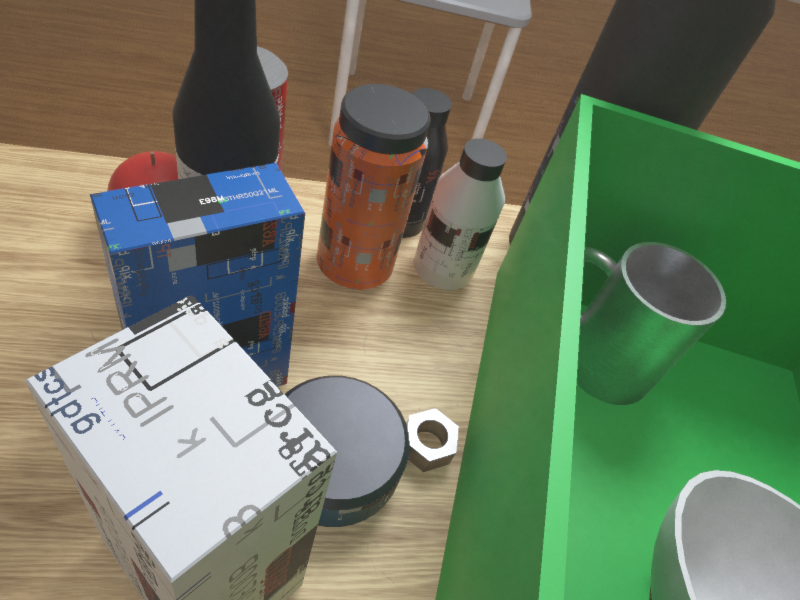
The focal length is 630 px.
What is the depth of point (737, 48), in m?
0.367
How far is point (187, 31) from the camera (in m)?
1.954
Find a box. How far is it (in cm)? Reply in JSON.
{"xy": [189, 459], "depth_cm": 20.4}
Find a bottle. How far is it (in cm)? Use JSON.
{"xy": [462, 216], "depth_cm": 43.8}
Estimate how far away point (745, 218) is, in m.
0.419
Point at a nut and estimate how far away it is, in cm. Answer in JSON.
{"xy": [440, 431], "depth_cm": 40.6}
